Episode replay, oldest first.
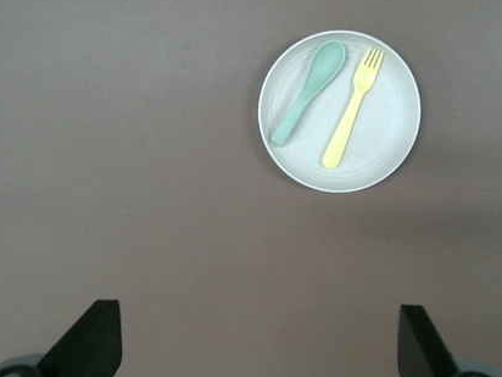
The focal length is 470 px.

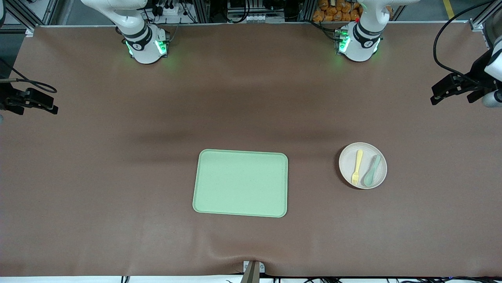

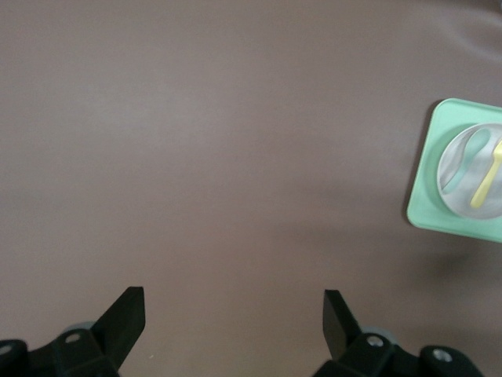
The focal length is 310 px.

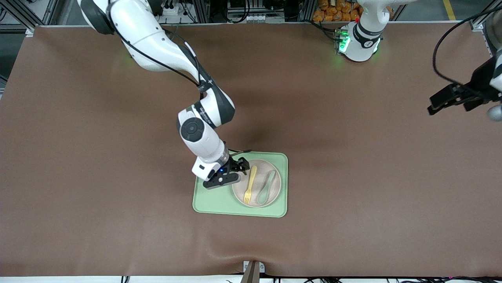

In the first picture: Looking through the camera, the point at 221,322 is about 63.9 cm away.
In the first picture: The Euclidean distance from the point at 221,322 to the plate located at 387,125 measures 33.5 cm.
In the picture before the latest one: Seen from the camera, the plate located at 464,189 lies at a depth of 60.6 cm.
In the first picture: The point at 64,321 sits 65.8 cm from the camera.
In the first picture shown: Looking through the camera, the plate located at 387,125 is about 57.6 cm away.
